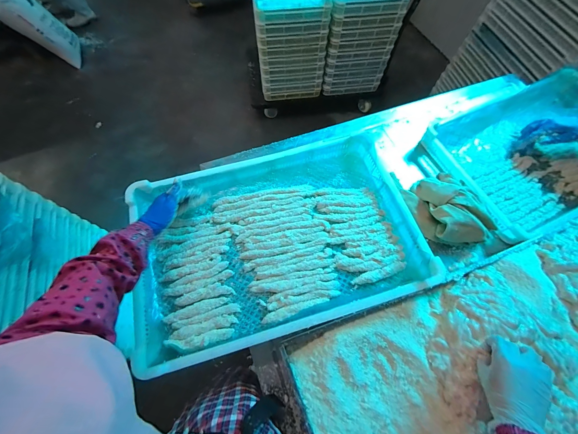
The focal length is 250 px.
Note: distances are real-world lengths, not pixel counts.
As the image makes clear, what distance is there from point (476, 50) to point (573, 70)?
86.0cm

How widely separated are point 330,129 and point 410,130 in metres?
0.279

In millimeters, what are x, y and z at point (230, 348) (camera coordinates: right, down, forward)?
(-105, 236, 449)

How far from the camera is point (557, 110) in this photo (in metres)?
0.814

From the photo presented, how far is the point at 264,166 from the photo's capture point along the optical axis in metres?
0.628

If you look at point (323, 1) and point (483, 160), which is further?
point (323, 1)

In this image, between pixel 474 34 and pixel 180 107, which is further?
pixel 180 107

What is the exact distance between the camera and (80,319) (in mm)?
304

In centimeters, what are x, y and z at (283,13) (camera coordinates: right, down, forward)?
(-2.8, -103.4, 127.7)

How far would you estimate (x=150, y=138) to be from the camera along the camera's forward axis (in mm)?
1915

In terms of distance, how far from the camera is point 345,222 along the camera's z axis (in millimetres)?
571

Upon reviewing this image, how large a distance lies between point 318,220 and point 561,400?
504 millimetres

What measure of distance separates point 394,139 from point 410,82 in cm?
153.6

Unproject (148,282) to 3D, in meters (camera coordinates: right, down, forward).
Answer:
(-0.286, 0.134, 0.509)

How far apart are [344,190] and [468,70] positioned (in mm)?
1619

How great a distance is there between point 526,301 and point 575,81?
0.859m

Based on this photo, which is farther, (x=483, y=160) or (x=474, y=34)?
(x=474, y=34)

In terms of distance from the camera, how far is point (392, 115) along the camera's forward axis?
84.4 centimetres

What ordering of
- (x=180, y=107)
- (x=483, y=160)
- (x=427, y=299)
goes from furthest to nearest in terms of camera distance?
(x=180, y=107)
(x=483, y=160)
(x=427, y=299)

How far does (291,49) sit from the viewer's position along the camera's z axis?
145.9 centimetres

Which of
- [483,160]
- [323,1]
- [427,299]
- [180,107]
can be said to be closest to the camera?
[427,299]

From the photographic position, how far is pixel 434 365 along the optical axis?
463 mm

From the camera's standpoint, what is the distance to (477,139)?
0.762 meters
